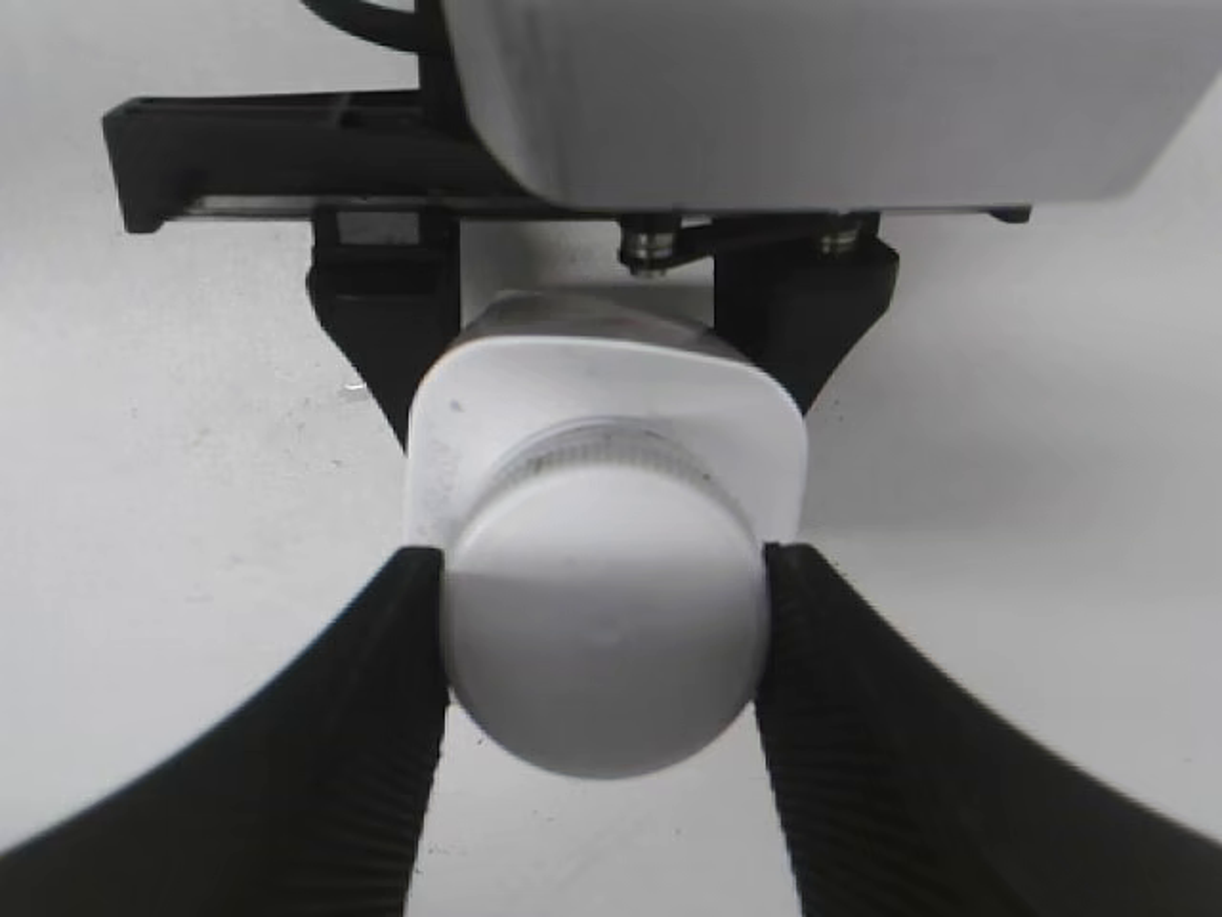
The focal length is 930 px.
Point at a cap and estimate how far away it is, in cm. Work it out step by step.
Location: (606, 640)
Endpoints: (443, 599), (764, 599)
Span in pixels = 764 − 443 = 321 px
Real span ≈ 3.6 cm
Depth = focal length × real span ÷ span in pixels = 930 × 3.6 ÷ 321 = 10.4 cm
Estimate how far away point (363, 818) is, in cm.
8.5
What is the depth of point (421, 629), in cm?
10.4
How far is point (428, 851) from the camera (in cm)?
24.5
